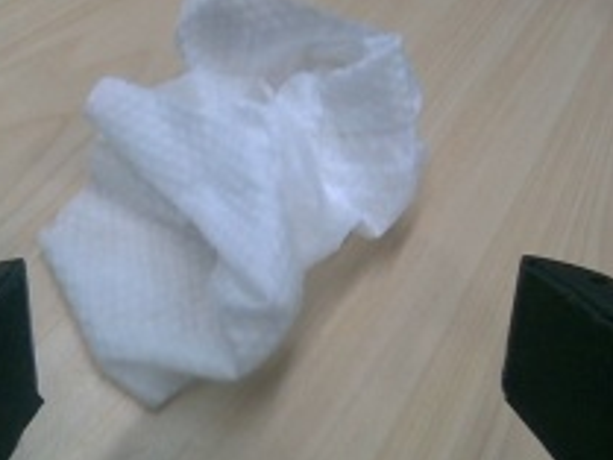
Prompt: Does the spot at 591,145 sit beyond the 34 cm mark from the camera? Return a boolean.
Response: false

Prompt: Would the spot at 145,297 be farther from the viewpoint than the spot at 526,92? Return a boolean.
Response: false

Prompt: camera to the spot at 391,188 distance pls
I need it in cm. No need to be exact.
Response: Roughly 18 cm from the viewpoint.

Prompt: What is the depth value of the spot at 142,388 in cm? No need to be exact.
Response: Looks like 15 cm.

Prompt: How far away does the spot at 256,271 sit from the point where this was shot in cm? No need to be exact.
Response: Around 14 cm.

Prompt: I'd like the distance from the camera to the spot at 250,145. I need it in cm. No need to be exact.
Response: Its depth is about 14 cm.

